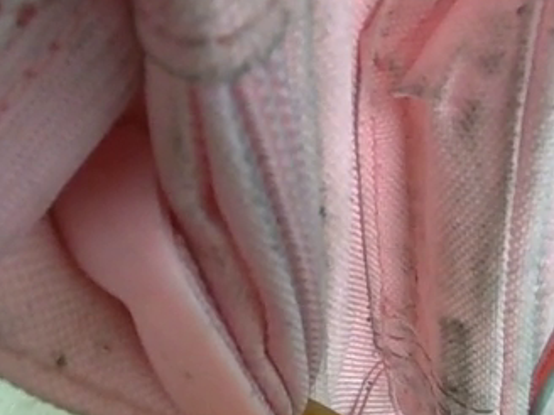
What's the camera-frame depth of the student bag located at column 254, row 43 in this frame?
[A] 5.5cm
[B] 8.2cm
[A] 5.5cm
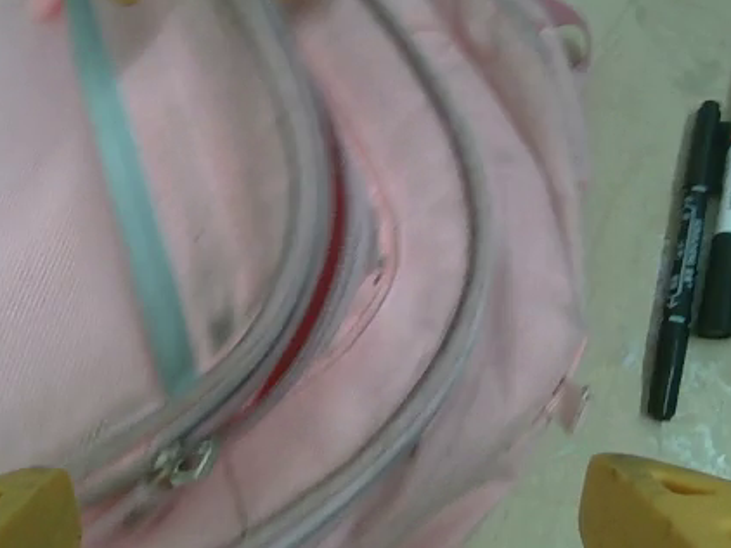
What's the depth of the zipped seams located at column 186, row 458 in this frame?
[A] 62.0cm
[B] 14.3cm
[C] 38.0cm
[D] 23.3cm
[B] 14.3cm
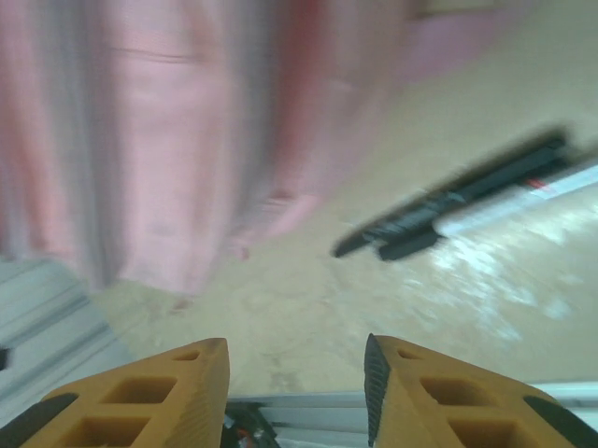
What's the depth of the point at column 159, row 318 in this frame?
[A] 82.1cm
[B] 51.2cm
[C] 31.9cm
[B] 51.2cm
